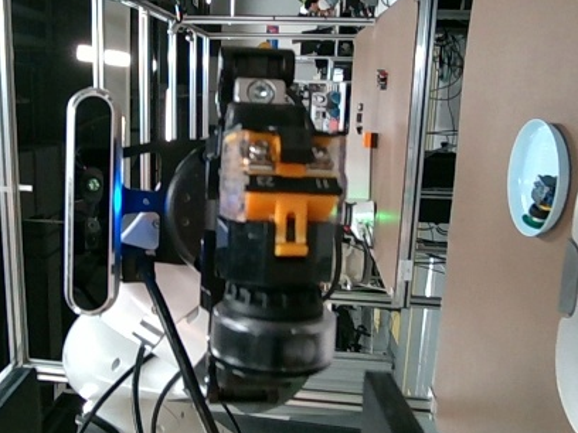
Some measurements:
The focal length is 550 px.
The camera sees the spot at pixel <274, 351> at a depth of 14.6 cm.
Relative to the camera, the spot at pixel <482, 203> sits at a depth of 116.1 cm.
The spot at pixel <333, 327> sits 15.6 cm from the camera.
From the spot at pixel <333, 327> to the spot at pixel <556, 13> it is 87.6 cm.
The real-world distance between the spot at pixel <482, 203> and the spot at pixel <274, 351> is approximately 109.2 cm.
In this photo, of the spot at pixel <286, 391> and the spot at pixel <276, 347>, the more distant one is the spot at pixel <286, 391>.
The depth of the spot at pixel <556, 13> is 85.6 cm.
